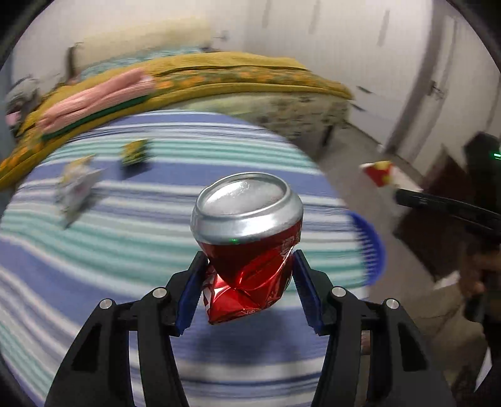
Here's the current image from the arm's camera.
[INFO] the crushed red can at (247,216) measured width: 46 mm
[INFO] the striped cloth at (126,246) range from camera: 177 mm
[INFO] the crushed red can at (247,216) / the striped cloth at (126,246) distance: 170 mm
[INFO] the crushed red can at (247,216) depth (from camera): 84 mm
